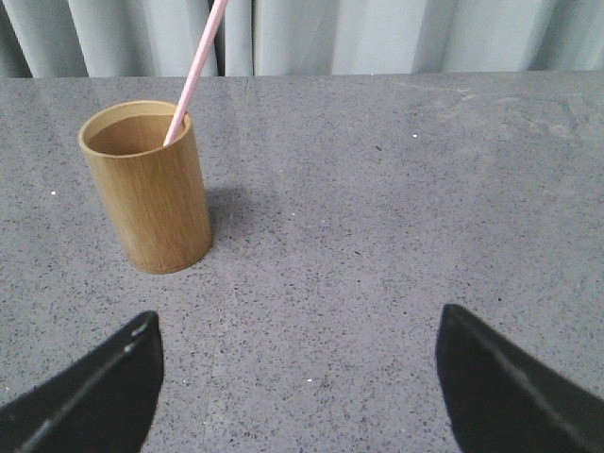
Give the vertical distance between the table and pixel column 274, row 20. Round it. About 8 cm.
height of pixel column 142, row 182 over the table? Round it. About 11 cm.
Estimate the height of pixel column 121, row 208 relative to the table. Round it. About 8 cm.
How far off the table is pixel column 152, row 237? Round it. About 5 cm.
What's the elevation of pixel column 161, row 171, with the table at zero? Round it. About 11 cm.
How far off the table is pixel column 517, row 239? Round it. About 0 cm.
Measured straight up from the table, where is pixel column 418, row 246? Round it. About 0 cm.
